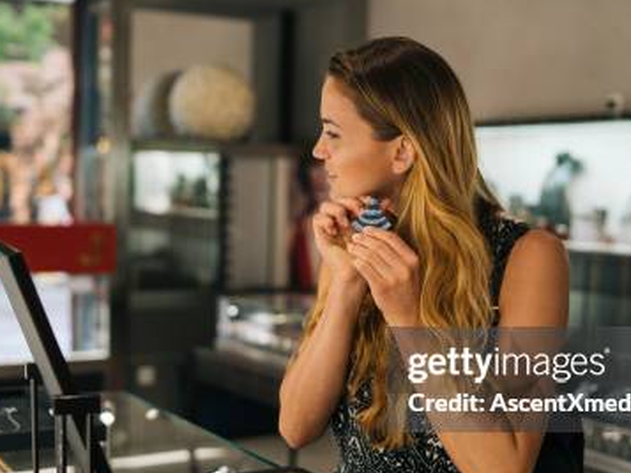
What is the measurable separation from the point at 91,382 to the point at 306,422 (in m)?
4.05

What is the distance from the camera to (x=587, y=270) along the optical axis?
4316 mm

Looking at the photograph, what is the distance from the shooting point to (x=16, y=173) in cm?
525

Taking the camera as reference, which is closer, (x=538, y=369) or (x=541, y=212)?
(x=538, y=369)

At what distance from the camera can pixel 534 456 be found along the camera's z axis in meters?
1.37

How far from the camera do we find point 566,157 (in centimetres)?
445

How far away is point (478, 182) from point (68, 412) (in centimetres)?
67

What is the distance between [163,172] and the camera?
563 cm

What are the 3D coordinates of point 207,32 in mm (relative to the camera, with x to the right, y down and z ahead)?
(-645, -1219, 6186)

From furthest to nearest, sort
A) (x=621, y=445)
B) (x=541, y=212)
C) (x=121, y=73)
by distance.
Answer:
(x=121, y=73) > (x=541, y=212) > (x=621, y=445)

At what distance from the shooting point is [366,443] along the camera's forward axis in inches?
60.4

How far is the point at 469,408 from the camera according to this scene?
1.35 meters

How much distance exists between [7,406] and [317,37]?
426cm

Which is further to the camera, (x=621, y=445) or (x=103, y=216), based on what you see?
(x=103, y=216)

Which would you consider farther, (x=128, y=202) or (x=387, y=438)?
(x=128, y=202)

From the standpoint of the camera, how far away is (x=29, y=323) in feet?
4.28

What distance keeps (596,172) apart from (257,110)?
252 cm

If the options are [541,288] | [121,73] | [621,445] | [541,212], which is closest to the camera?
[541,288]

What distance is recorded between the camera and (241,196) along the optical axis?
599 cm

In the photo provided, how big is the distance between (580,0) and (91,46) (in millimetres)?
2471

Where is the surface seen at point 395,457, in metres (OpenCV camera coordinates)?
(0.12, 0.32, 1.49)

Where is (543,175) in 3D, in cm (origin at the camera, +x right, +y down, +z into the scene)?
(100, -27, 456)

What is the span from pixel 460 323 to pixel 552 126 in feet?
10.7
